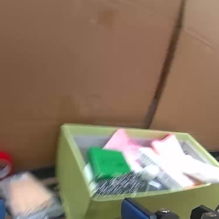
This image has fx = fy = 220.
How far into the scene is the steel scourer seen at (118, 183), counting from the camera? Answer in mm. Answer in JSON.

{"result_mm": 261}

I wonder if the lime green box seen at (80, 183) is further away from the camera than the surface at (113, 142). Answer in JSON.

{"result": false}

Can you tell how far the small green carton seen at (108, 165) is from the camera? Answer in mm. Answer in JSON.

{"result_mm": 312}

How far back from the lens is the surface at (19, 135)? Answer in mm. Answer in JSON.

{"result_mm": 331}

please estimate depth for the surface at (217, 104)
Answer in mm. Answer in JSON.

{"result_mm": 574}

